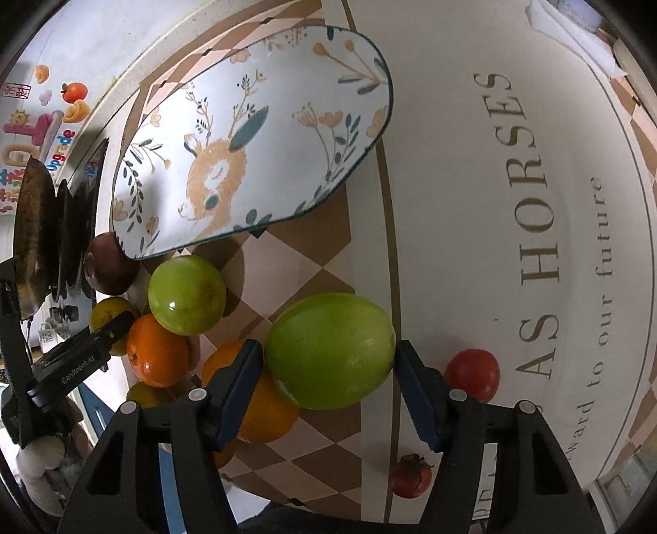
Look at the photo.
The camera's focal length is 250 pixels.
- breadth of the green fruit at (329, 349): 5.7 centimeters.
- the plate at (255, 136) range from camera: 14.7 centimeters.
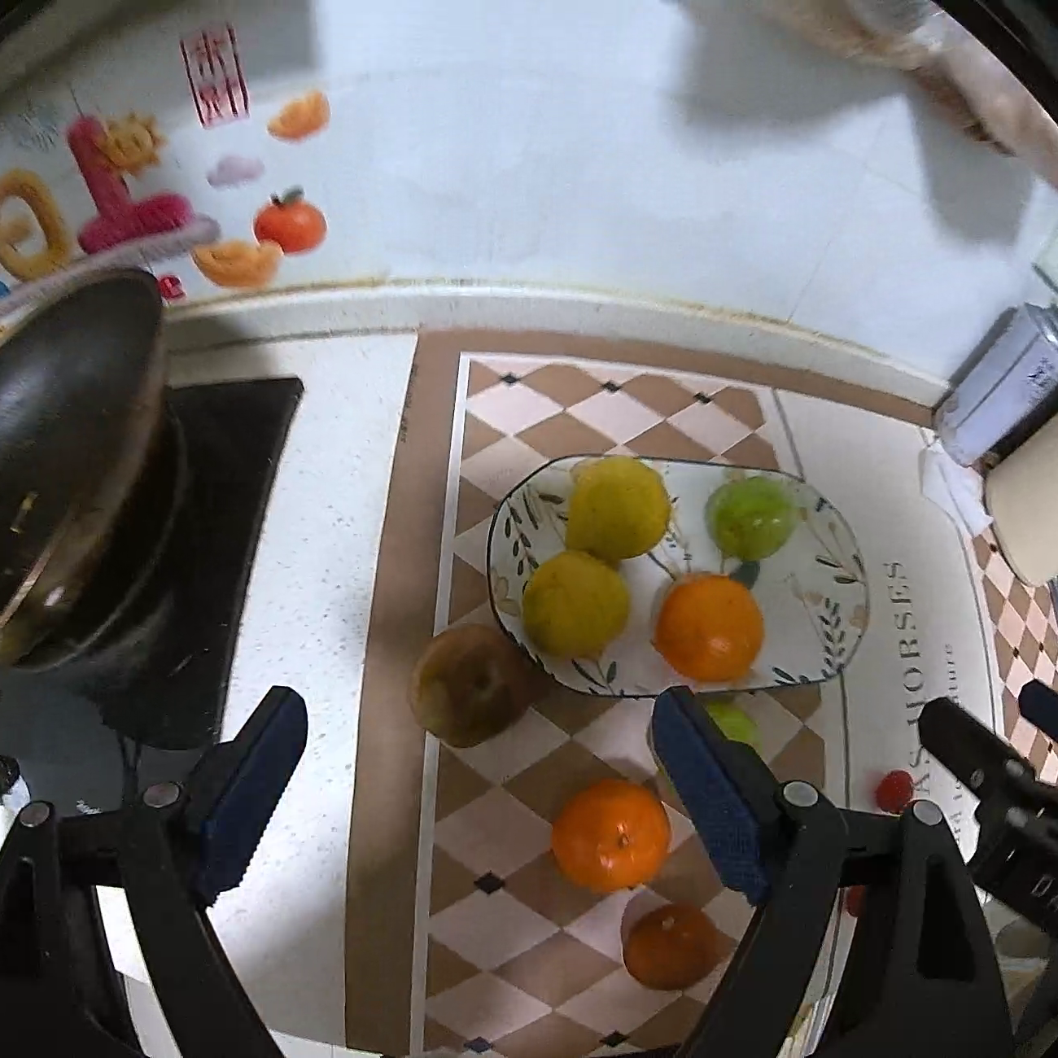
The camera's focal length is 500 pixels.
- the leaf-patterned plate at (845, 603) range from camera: 28.2 centimeters.
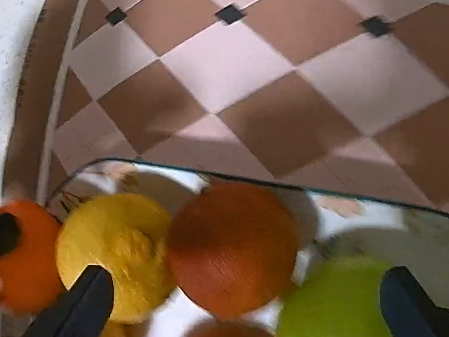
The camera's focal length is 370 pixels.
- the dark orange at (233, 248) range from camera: 12.5 centimeters.
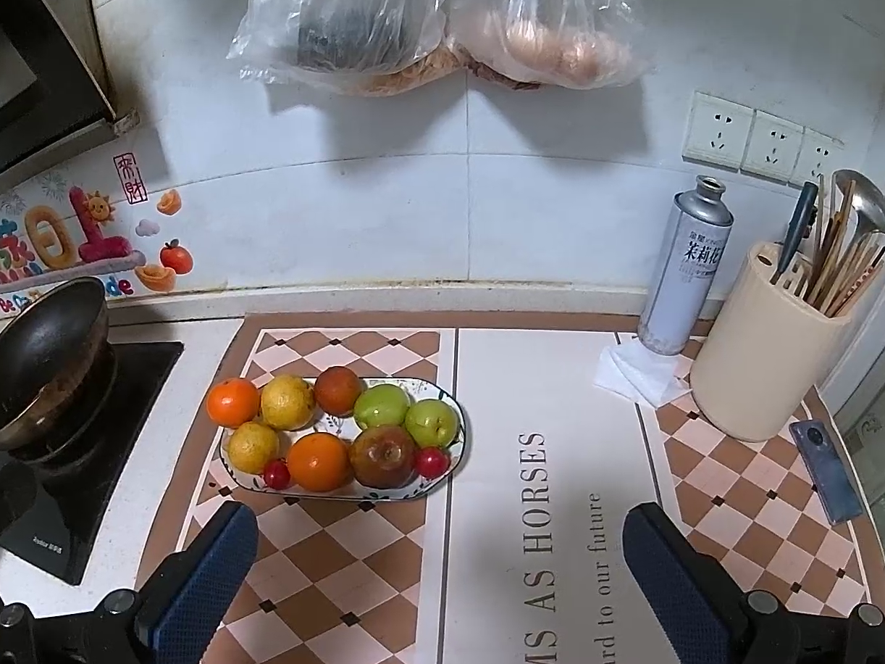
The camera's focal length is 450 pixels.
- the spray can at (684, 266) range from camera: 46.0 centimeters.
